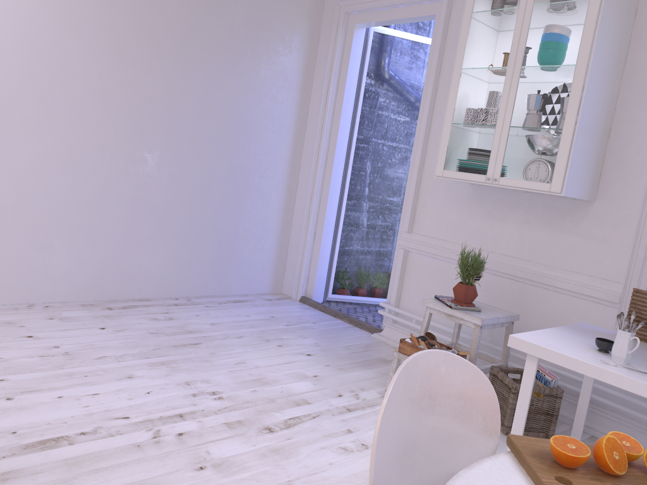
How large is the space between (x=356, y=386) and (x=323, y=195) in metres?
2.06

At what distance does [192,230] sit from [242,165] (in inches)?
26.9

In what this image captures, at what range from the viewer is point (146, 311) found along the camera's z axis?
398 centimetres

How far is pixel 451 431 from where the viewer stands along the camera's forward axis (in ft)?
4.13

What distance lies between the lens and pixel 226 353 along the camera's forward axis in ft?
11.1

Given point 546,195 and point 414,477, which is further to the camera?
point 546,195

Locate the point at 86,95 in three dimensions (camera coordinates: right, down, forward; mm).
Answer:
(-1568, -978, 3714)

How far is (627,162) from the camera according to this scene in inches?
118

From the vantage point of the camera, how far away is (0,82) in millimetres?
3377

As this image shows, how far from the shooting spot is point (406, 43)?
191 inches

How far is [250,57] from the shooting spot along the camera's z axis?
4.46 metres

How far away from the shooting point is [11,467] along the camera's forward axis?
1.96 metres

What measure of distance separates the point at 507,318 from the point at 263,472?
64.9 inches

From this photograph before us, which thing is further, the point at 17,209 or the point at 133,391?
the point at 17,209

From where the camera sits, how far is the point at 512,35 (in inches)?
121

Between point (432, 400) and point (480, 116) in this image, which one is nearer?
point (432, 400)

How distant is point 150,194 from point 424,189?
2008 millimetres

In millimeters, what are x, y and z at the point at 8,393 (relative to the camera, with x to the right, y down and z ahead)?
(-1394, 667, 2480)

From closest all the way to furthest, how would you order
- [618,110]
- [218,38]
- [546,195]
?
[618,110] → [546,195] → [218,38]

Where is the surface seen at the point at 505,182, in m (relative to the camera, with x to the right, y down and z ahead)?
(1.00, -0.33, 3.08)

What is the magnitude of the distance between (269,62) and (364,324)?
7.41ft

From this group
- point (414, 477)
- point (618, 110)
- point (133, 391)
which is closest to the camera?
point (414, 477)

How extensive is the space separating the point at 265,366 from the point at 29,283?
5.68 ft
